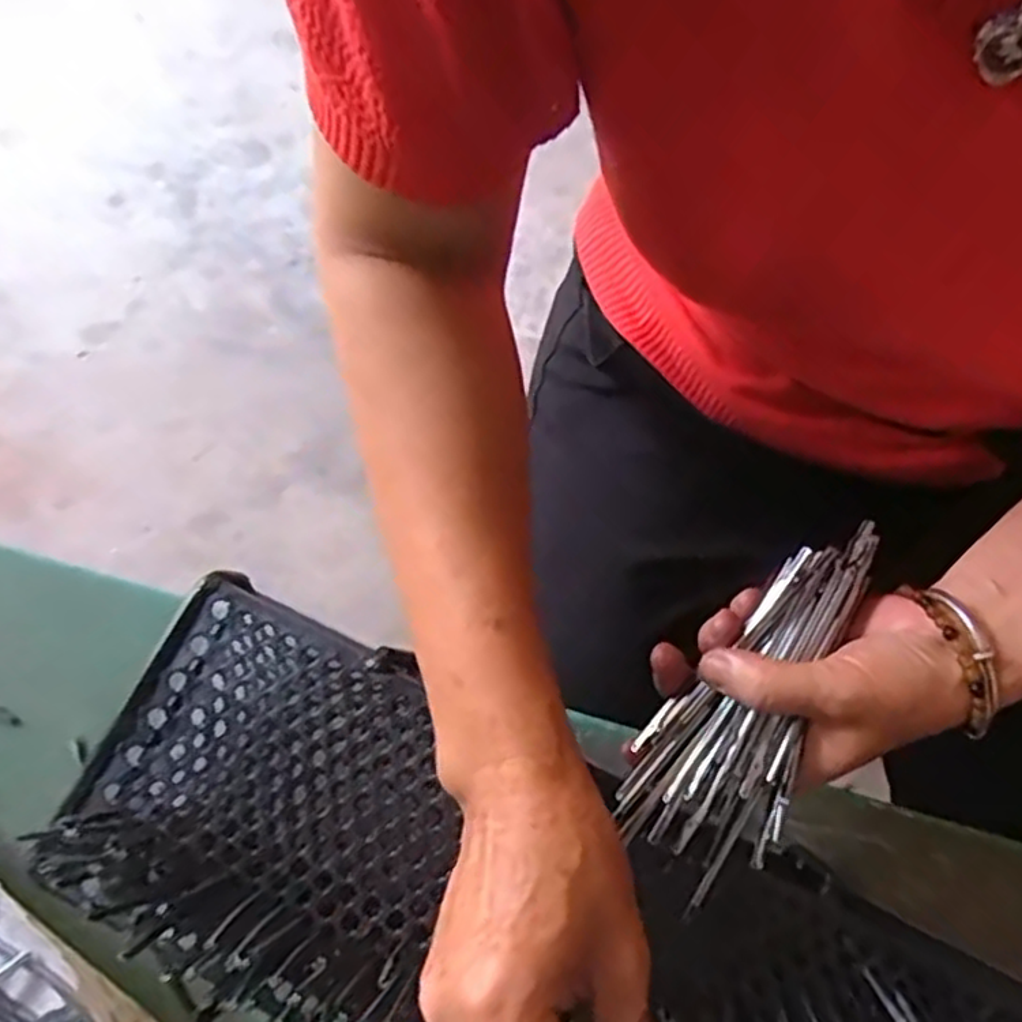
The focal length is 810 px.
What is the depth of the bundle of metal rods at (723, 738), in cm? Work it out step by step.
Opposite edges: (813, 548), (687, 917)
Real span ~ 16.3 cm
Span in the image = sqrt((813 - 687)**2 + (917 - 548)**2) = 390 px
Depth = focal length * real span / span in the image = 810 * 16.3 / 390 = 33.9 cm
